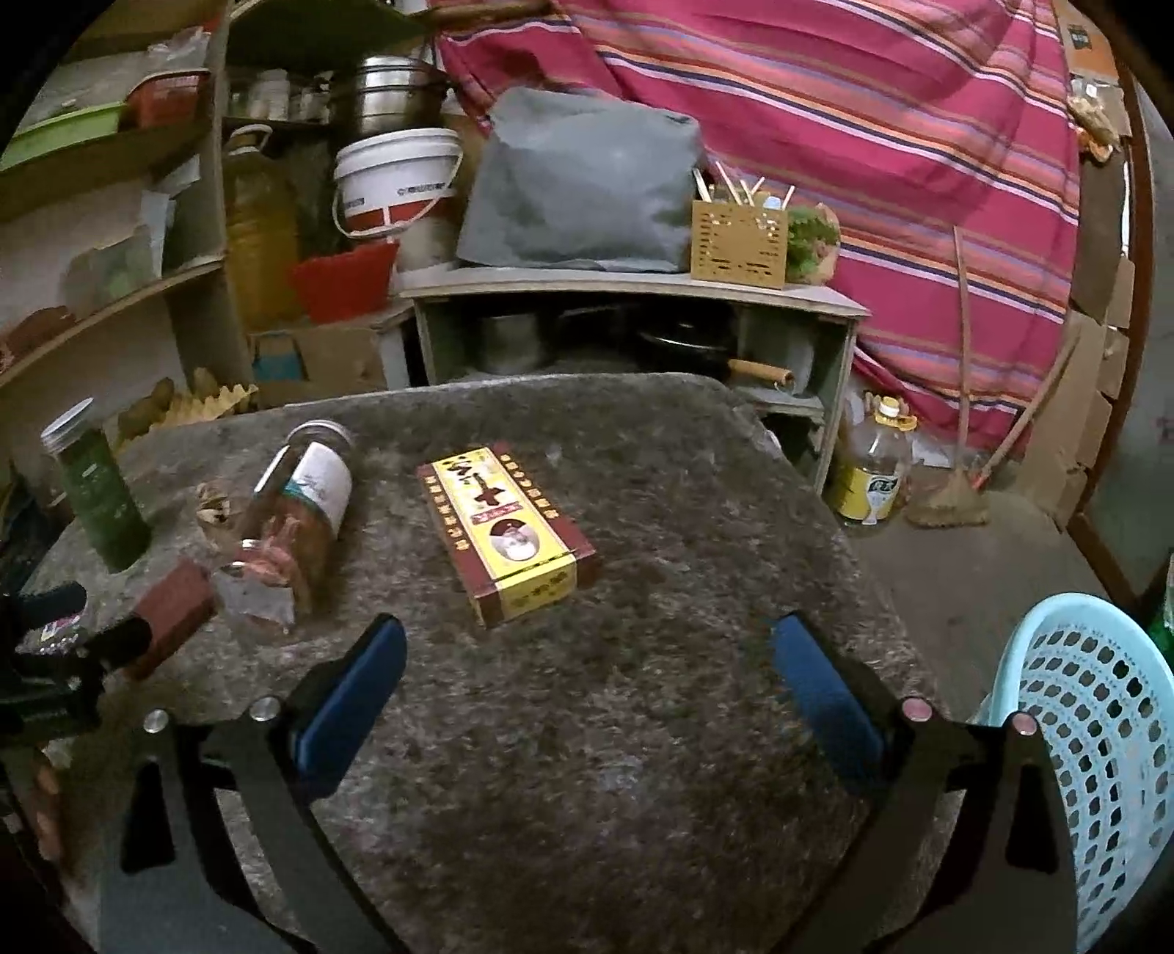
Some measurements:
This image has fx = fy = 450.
Edge to edge, how wide is the yellow-and-red box at (515, 551) in cm? Leave out the unit.
5.8
How far away from the viewer does the jar at (291, 521) sit in cm? Leave out the unit.
19.1
Which is at less depth: the white bucket at (393, 180) or the yellow-and-red box at (515, 551)?
yellow-and-red box
What is the depth value of the oil bottle at (874, 459) in cm? Leave out the unit.
87.9
Checking: how far is the white bucket at (393, 180) from the yellow-and-red box at (515, 551) in cm? Leave out the unit.
90.2
